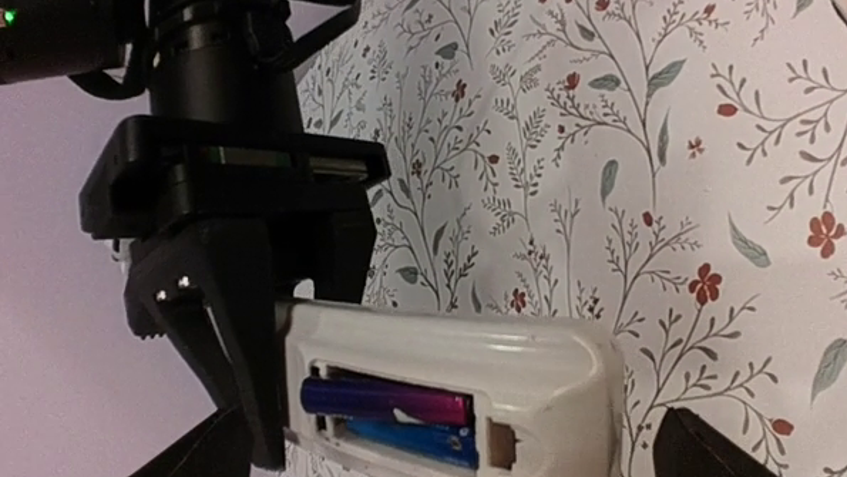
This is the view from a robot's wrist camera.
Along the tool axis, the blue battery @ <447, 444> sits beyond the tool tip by 0.5 cm.
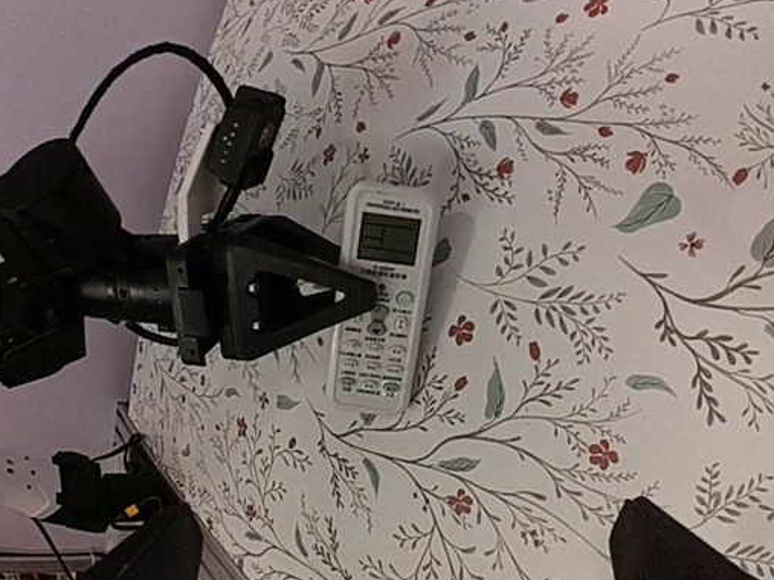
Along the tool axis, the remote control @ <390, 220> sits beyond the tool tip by 19.3 cm.
